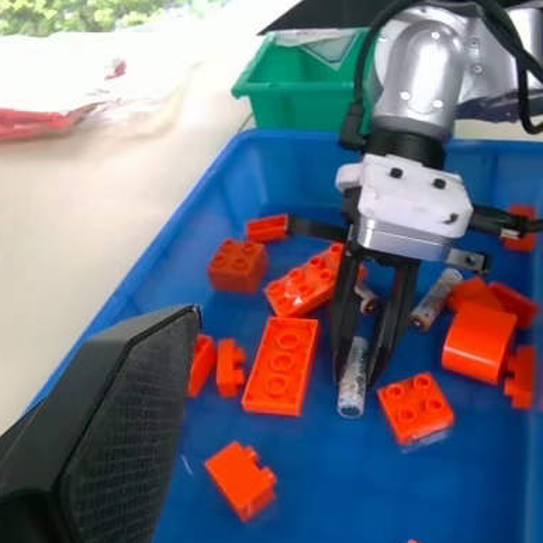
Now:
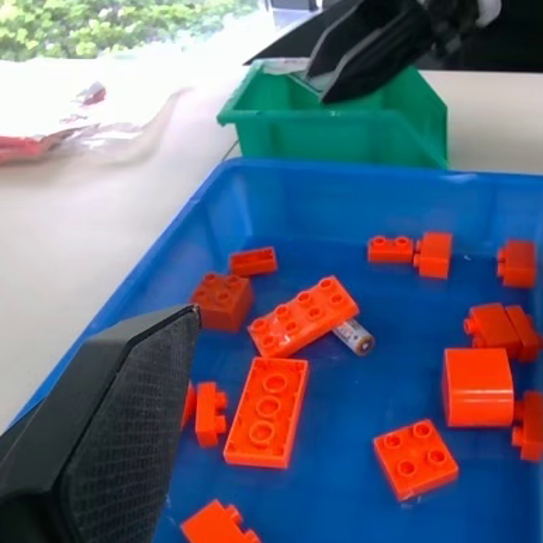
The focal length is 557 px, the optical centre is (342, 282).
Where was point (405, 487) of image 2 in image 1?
[405, 431]
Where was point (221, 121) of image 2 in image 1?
[235, 94]
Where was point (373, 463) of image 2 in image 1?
[377, 411]
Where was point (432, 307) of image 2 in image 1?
[436, 269]
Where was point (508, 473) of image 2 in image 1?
[500, 420]
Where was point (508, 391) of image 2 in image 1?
[501, 346]
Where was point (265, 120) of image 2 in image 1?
[277, 92]
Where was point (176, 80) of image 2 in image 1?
[193, 52]
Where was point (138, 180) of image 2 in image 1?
[159, 152]
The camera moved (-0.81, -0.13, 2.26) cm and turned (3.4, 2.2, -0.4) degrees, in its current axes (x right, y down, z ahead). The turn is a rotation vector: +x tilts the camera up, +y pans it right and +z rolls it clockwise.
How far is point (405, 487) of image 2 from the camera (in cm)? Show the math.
Same point in image 1: (405, 431)
Lens distortion: small
Without the rotation = (405, 431) rotated by (-3.4, -2.2, 0.4) degrees = (383, 467)
Parallax in x = 383 - 405 = -22 px
Pixels from centre = 383 - 342 = 41 px
Depth = (focal length × move right - pixels from centre × move ahead) / parallax = (557 × (-0.81) - 41 × 2.26) / (-22) = (-451.17 - 92.66) / (-22) = -543.83 / (-22) = 24.7 cm
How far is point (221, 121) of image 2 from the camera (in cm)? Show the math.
Same point in image 1: (235, 94)
Lens distortion: small
Without the rotation = (235, 94) rotated by (-3.4, -2.2, 0.4) degrees = (216, 128)
Parallax in y = 128 - 121 = 7 px, too small to triangulate
Depth by eye ≈ 41.3 cm
